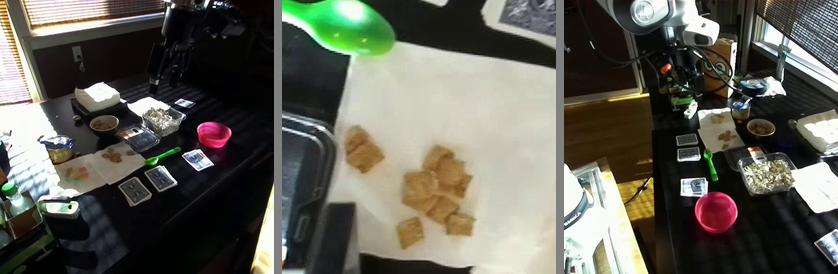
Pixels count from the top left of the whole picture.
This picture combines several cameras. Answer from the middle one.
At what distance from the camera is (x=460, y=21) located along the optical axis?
0.43 metres

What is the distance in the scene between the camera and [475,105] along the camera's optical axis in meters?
0.46

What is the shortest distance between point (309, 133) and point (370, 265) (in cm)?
12.1

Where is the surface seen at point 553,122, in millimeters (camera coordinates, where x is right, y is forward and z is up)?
(93, 480, 10)

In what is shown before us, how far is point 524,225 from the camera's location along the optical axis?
520 mm

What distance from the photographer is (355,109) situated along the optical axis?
1.478 feet

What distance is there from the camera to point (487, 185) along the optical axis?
0.50 m

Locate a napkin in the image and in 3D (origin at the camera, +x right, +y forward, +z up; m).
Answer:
[480, 93], at (0.041, 0.460, 0.029)

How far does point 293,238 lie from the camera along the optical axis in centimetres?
49.0

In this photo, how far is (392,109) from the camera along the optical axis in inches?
17.92

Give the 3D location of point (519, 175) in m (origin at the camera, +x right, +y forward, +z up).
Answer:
(0.072, 0.497, -0.028)

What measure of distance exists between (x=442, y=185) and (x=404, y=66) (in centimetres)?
9.6

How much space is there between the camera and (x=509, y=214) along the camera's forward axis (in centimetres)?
51.3

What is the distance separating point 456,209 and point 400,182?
0.05 m
